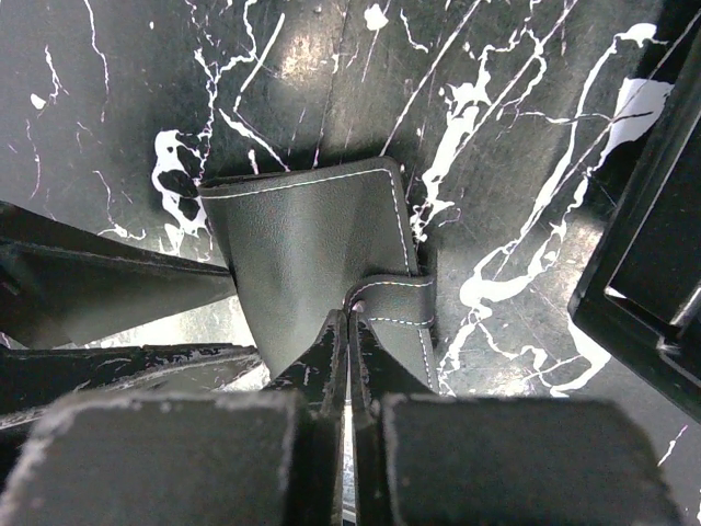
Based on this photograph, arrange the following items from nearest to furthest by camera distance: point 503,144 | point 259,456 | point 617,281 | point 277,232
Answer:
point 259,456 → point 617,281 → point 503,144 → point 277,232

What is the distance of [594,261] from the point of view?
0.393 ft

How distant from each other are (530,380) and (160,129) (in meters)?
0.179

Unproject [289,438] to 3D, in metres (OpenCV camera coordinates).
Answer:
(-0.006, 0.015, 0.037)

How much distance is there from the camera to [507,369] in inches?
7.11

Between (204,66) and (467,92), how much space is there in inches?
3.43

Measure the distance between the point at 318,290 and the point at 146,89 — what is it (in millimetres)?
96

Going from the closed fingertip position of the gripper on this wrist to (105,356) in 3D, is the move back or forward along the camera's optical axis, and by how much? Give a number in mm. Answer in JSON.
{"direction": "back", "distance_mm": 33}

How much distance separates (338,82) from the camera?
0.137m

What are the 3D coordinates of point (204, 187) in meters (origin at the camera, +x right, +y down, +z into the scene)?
(-0.055, -0.029, 0.158)

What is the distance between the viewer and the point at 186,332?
0.707 ft

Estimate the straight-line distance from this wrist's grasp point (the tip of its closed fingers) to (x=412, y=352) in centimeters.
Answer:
3.8

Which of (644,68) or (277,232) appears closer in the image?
(644,68)

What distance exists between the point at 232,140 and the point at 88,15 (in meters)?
0.061

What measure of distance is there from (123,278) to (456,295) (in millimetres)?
121

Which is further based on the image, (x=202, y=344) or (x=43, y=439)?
(x=202, y=344)

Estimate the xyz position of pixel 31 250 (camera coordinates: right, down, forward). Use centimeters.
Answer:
(-9.3, -0.5, 12.2)

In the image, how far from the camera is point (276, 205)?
0.497ft

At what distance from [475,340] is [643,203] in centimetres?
8.8

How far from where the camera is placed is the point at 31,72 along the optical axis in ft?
0.523

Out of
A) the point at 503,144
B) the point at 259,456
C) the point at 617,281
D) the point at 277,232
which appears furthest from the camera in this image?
the point at 277,232

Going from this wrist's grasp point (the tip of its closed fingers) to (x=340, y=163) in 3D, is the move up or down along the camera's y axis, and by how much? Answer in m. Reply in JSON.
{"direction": "up", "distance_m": 0.056}

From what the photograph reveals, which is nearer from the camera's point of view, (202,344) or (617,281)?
(617,281)

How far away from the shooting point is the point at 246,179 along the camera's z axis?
0.520ft

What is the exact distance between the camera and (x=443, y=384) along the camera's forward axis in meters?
0.193

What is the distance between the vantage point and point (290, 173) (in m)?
0.150

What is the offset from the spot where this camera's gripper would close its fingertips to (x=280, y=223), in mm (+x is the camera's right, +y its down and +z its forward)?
(-25, -36, 6)
